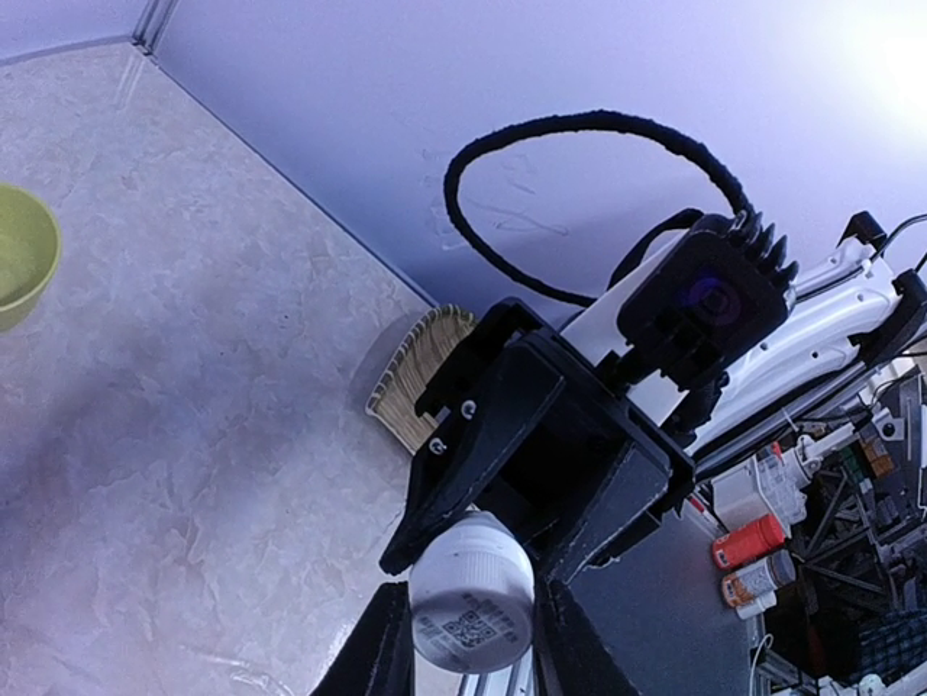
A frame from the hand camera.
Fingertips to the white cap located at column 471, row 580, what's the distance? 10 mm
